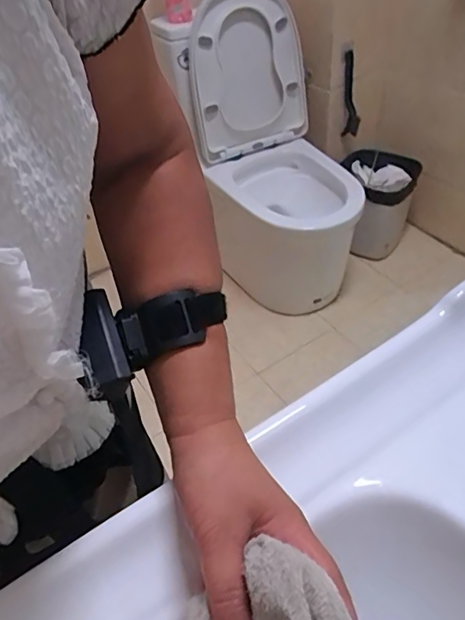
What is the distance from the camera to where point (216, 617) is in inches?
9.96

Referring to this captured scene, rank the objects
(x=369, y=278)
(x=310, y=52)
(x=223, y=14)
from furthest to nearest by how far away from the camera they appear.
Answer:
(x=369, y=278), (x=310, y=52), (x=223, y=14)

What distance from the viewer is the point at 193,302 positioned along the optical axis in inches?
12.28

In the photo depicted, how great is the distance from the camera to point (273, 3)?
1.352 m

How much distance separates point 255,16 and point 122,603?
1491mm

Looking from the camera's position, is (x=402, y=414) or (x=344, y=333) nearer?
(x=402, y=414)

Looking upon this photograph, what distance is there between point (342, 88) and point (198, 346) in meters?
1.505

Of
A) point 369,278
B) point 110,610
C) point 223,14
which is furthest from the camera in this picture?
point 369,278

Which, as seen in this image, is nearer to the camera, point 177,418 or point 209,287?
point 177,418

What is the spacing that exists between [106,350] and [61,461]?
115 mm

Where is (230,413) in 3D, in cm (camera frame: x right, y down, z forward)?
(-0.1, 6.5, 30.8)

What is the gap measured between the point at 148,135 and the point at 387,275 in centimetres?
153.2

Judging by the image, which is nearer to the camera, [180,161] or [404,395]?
[180,161]

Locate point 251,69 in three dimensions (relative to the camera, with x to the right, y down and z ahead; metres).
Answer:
(0.056, -0.713, 1.445)

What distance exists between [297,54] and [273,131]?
230mm

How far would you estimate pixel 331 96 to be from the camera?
1577 mm

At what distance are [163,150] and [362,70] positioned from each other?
5.316 feet

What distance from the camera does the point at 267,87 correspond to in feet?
4.838

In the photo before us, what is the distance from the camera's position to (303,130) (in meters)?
1.610

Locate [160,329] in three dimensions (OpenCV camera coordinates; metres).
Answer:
(-0.046, 0.012, 0.307)

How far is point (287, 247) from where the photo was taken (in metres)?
1.557

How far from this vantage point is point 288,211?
5.151ft

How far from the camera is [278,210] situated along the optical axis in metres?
1.581
